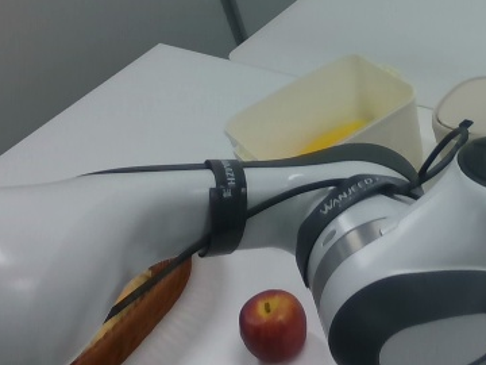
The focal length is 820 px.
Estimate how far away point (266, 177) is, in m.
0.553
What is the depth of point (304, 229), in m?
0.546
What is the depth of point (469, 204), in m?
0.476
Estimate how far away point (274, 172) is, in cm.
55.9
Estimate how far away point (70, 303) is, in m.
0.416
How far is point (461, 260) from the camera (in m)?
0.476
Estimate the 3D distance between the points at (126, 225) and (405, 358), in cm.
17.9
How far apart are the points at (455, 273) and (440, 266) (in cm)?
1.0
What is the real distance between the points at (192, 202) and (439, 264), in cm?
16.5
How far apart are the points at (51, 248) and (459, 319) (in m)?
0.224
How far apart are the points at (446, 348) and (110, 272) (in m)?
0.195
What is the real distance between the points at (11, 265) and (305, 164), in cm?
21.9
